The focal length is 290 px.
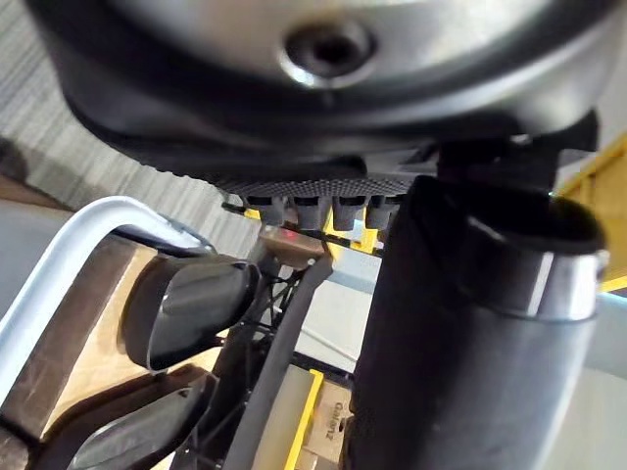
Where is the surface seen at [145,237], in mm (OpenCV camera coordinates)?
(-230, -18, 372)

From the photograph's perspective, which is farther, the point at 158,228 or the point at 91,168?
the point at 91,168

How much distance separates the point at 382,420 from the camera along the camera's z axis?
0.063m

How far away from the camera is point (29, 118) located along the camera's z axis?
2.079ft

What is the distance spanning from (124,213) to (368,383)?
36.0 cm

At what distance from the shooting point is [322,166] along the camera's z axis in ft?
0.204

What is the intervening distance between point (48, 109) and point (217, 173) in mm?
914

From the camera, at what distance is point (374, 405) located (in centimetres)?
6.6

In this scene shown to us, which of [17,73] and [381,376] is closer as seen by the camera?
[381,376]

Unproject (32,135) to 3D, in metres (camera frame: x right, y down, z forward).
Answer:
(-0.663, -0.262, 0.647)

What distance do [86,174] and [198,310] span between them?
2.071 ft

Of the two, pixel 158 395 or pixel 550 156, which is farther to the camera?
pixel 158 395

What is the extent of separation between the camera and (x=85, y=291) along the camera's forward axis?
33.9 cm

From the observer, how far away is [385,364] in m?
0.063

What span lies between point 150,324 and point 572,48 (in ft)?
1.406

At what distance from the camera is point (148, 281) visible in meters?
0.366

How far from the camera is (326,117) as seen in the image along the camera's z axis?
4.7cm

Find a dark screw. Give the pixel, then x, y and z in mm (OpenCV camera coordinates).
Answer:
(328, 44), at (0, -28, 40)
